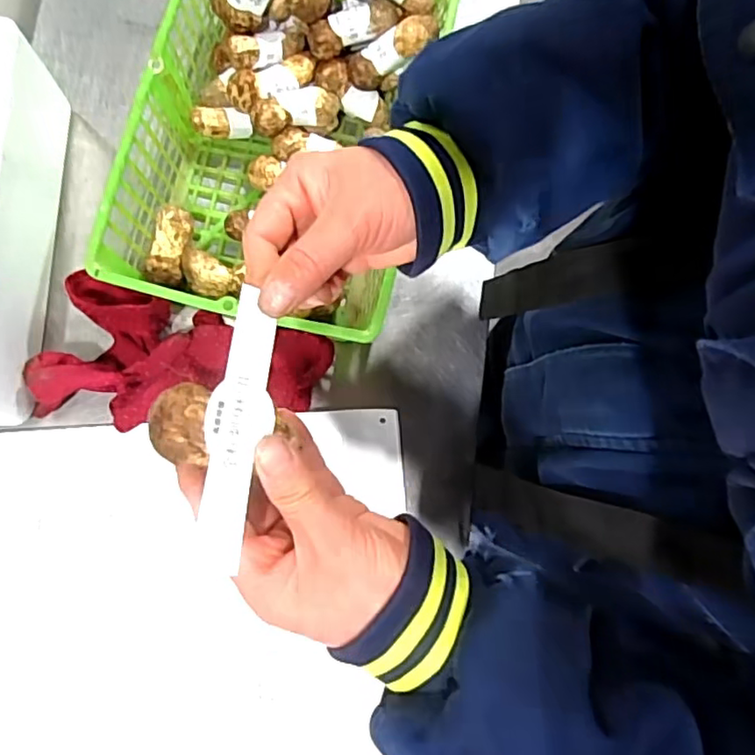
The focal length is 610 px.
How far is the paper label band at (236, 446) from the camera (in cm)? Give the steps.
Edge pixels: (265, 313), (205, 561)
Physical span ≈ 11.3 cm
Apparent span = √((265 - 205)² + (561 - 313)²) = 255 px
Depth = focal length × physical span / apparent span = 610 × 11.3 / 255 = 27.0 cm
